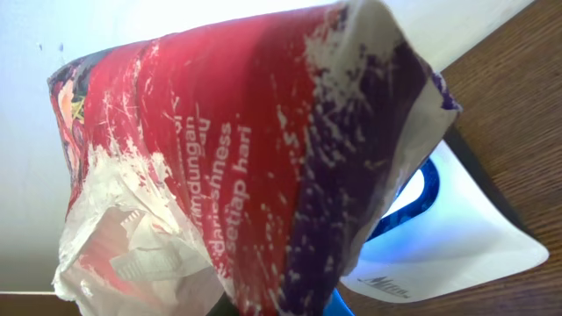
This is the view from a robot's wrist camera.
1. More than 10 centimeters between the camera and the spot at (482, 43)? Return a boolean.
true
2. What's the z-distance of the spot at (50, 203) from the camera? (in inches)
around 12.9 inches
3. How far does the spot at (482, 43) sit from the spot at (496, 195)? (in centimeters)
around 10.4 centimeters
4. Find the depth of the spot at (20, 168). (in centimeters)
around 27.0 centimeters
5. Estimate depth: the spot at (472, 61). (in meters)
around 0.191 meters
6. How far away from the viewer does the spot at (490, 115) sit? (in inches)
around 6.8 inches
